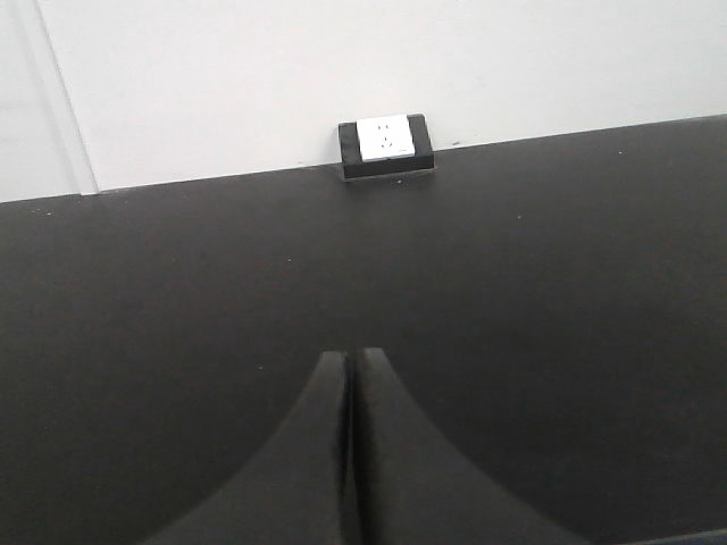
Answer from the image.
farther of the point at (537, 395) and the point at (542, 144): point at (542, 144)
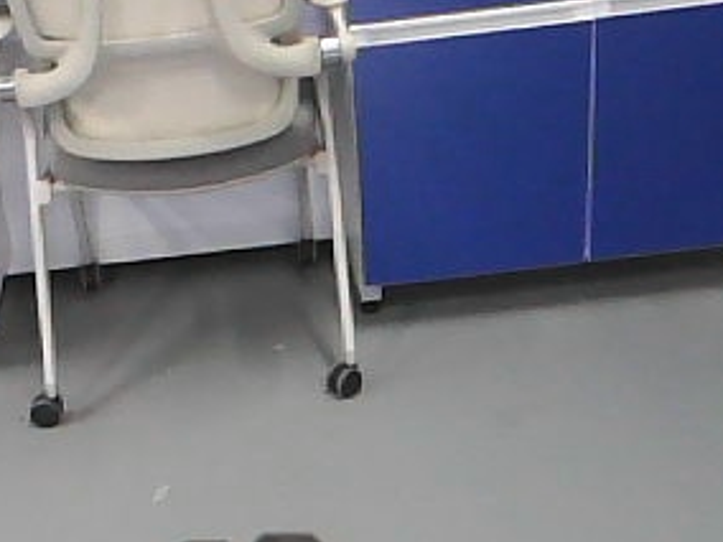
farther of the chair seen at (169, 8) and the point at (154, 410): point at (154, 410)
